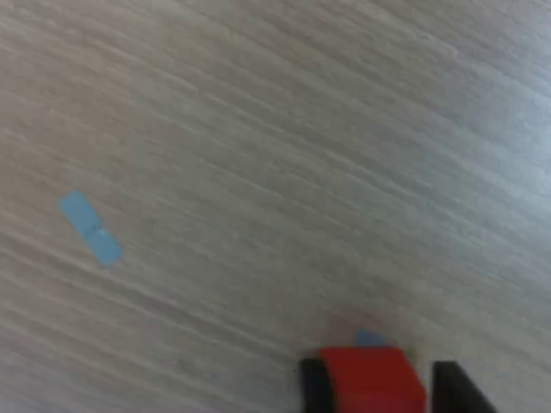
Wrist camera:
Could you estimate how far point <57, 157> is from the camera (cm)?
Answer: Approximately 15.2 cm
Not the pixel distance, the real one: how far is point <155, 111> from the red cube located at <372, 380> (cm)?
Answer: Approximately 9.7 cm
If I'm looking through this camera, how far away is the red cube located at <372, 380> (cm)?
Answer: Approximately 14.6 cm
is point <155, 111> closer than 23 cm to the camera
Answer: Yes
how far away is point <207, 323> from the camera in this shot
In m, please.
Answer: Approximately 0.164 m
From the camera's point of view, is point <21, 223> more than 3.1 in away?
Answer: Yes
